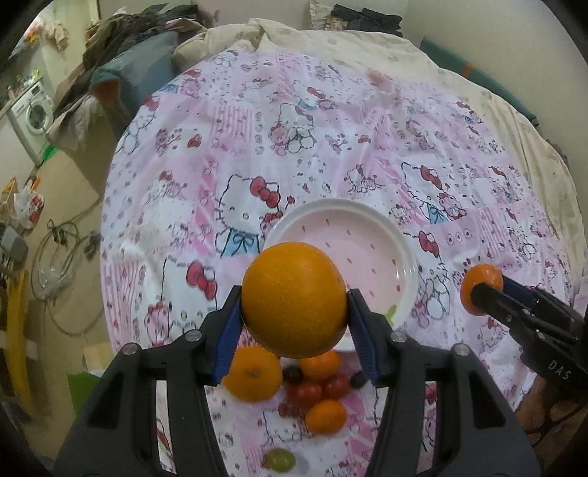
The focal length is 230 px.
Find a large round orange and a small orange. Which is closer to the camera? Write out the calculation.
Large round orange: at (293, 292), depth ≈ 9.4 cm
Small orange: at (327, 416), depth ≈ 17.1 cm
Depths: 9.4 < 17.1
Closer to the camera: large round orange
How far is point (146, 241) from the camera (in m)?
0.257
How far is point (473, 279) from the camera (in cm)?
13.2
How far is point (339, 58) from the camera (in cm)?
66.7
